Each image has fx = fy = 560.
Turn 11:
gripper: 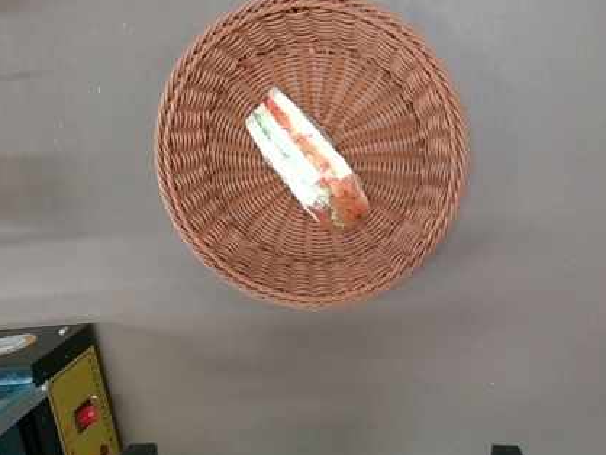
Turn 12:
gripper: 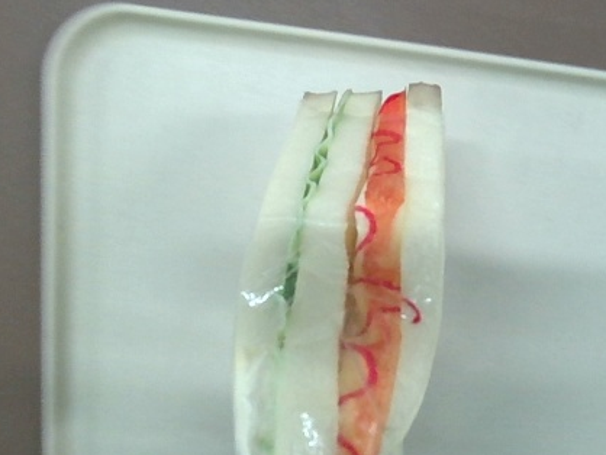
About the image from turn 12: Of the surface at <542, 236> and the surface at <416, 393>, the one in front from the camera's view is the surface at <416, 393>.
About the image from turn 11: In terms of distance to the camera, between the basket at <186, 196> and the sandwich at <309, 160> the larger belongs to the basket.
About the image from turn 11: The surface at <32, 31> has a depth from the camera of sixty-one centimetres.
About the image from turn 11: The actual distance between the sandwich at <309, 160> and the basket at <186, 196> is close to fifteen centimetres.
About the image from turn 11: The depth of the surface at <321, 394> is sixty-four centimetres.
